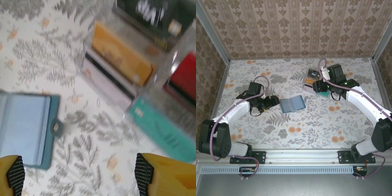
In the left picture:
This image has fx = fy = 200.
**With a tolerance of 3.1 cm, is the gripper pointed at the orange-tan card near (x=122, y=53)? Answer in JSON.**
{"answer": false}

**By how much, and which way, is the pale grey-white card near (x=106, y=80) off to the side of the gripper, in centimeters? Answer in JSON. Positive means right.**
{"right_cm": 3.7}

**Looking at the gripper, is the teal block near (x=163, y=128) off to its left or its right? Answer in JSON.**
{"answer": "right"}

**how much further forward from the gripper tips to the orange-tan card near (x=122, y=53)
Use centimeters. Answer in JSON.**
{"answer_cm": 15.5}

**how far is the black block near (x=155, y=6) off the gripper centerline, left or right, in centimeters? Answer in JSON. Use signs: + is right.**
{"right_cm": 7.9}

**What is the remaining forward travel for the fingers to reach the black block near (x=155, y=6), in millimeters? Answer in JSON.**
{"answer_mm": 147}

